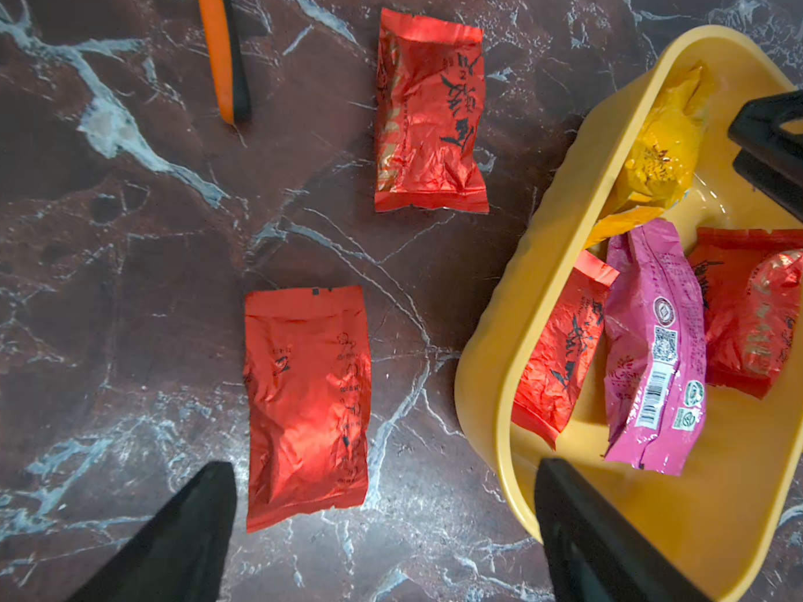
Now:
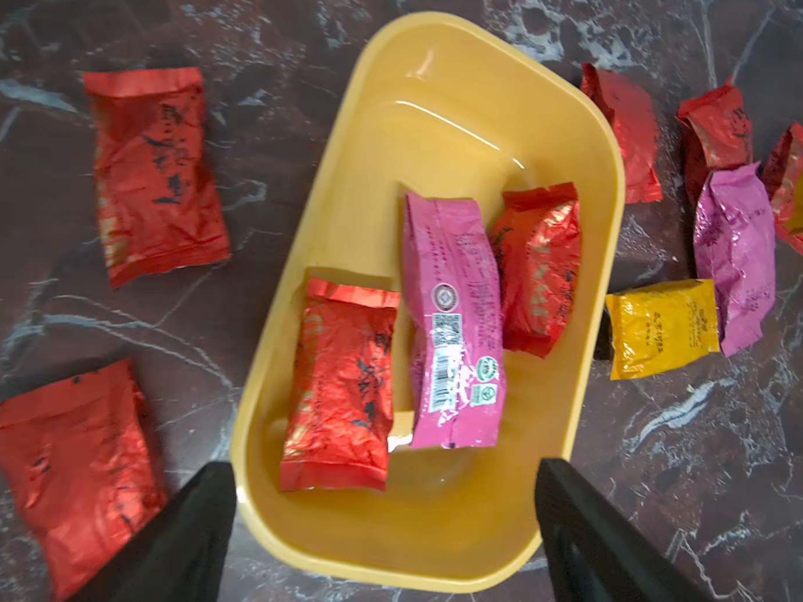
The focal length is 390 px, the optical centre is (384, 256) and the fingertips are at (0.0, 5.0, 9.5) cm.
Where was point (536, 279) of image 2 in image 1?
[758, 317]
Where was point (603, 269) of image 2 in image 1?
out of view
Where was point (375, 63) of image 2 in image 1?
[671, 64]
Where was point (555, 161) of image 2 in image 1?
[760, 209]
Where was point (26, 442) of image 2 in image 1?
[271, 337]
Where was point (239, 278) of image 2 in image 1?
[456, 239]
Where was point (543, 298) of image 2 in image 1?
[765, 338]
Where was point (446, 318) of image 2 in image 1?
[665, 333]
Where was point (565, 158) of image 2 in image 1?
[773, 208]
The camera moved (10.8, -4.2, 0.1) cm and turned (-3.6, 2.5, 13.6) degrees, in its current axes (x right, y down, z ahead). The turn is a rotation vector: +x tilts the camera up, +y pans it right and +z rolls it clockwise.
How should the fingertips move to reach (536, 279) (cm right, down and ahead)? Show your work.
Match in image 1: (758, 317)
Lens distortion: small
Without the rotation = (758, 317) rotated by (3.6, -2.5, -13.6) degrees = (727, 207)
Parallax in x = 727 - 536 = 191 px
Pixels from centre = 727 - 384 = 343 px
Depth = (focal length * move right - pixels from centre * move ahead) / parallax = (390 * 10.8 - 343 * 0.1) / 191 = (4212 - 34.3) / 191 = 4177.7 / 191 = 21.9 cm
Right of the camera = (x - centre x) * depth / focal length = (536 - 384) * 21.9 / 390 = 8.5 cm
Down from the camera = (y - centre y) * depth / focal length = (279 - 256) * 21.9 / 390 = 1.3 cm
From the fingertips = (right, down, depth) - fingertips = (8.5, 1.3, 21.9) - (0.0, 5.0, 9.5) = (8.5, -3.7, 12.4) cm
Between the fingers? no
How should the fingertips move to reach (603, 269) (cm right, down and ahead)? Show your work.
Match in image 1: out of view, so can't triangulate
Depth ≈ 21.4 cm
Right of the camera = (x - centre x) * depth / focal length = (603 - 384) * 21.4 / 390 = 12.0 cm
Down from the camera = (y - centre y) * depth / focal length = (269 - 256) * 21.4 / 390 = 0.7 cm
From the fingertips = (right, down, depth) - fingertips = (12.0, 0.7, 21.4) - (0.0, 5.0, 9.5) = (12.0, -4.3, 11.9) cm
Between the fingers? no
